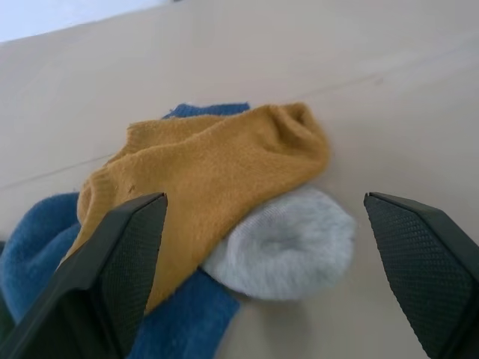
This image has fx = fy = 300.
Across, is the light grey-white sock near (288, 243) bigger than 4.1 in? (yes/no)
No.

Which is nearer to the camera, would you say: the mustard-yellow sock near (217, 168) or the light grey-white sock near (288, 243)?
light grey-white sock

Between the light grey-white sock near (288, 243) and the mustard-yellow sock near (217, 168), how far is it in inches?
2.4

